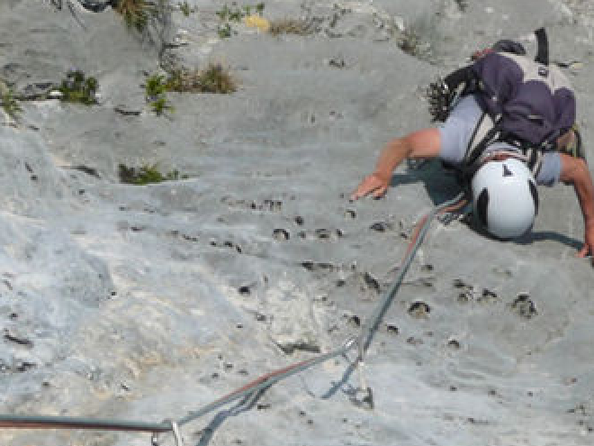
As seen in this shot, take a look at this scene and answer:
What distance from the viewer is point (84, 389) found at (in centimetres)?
615

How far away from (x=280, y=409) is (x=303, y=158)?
3719 millimetres

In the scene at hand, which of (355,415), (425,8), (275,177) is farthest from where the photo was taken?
(425,8)

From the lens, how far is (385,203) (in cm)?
903

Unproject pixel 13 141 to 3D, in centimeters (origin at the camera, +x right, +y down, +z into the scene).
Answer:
(-220, -63, 882)

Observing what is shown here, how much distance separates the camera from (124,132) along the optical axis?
9797mm

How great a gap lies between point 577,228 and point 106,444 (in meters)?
5.05

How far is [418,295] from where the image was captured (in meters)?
8.24

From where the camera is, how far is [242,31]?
1165cm

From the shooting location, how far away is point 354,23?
12.0 metres

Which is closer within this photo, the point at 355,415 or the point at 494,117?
the point at 355,415

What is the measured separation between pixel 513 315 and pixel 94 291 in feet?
10.1

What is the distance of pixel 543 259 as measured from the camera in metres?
8.82

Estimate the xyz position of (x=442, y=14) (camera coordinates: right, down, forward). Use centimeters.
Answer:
(161, -231, 1278)

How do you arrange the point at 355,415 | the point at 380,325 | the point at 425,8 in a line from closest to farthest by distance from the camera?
1. the point at 355,415
2. the point at 380,325
3. the point at 425,8

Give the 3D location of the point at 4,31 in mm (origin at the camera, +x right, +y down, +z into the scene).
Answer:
(-2621, -1714, 10185)

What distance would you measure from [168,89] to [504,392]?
4680 millimetres

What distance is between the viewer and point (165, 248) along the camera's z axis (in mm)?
7904

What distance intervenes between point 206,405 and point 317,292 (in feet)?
6.71

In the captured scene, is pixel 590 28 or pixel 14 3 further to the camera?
pixel 590 28

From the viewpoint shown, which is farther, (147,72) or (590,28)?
(590,28)

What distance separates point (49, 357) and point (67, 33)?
16.0ft

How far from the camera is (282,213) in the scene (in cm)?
878
